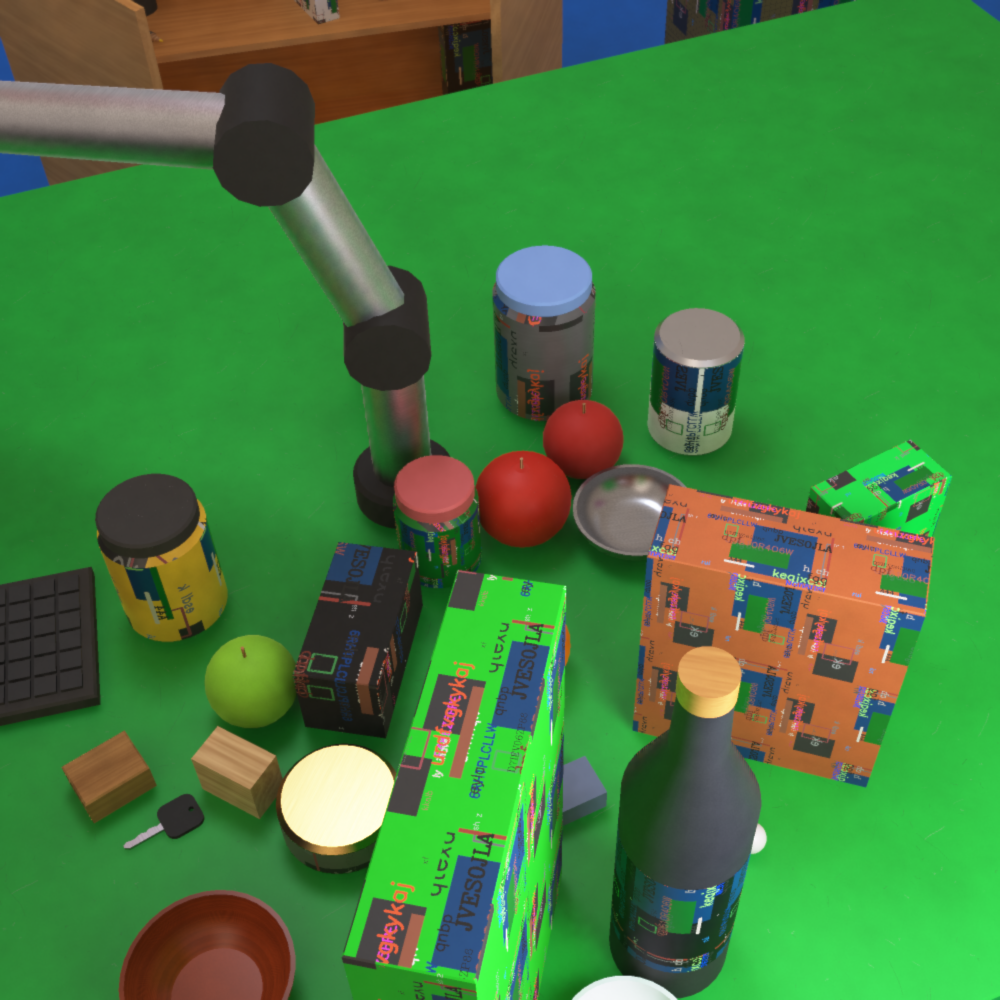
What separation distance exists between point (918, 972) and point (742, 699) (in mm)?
201

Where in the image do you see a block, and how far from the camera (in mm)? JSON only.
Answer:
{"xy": [109, 776], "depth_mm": 916}

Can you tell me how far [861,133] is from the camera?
4.844 ft

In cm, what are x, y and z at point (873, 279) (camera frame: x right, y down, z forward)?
(36.9, -21.8, 130.2)

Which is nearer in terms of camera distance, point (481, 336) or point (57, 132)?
point (57, 132)

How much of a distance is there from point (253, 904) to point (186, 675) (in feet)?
0.719

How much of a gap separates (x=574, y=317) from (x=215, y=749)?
0.454 meters

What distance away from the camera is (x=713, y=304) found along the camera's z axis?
4.208 ft

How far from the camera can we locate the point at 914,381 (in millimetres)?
1201

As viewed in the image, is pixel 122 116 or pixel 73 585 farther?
pixel 73 585

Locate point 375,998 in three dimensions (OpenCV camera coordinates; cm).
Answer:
(-5.2, 21.0, 55.5)

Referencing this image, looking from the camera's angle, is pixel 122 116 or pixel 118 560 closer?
pixel 122 116

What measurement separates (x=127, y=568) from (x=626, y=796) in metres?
0.433

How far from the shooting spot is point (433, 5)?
2225 mm

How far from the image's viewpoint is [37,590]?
1.042 meters

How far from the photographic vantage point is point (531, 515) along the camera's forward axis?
1.031m

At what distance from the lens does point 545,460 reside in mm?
1053

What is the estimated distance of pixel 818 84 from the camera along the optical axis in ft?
5.080
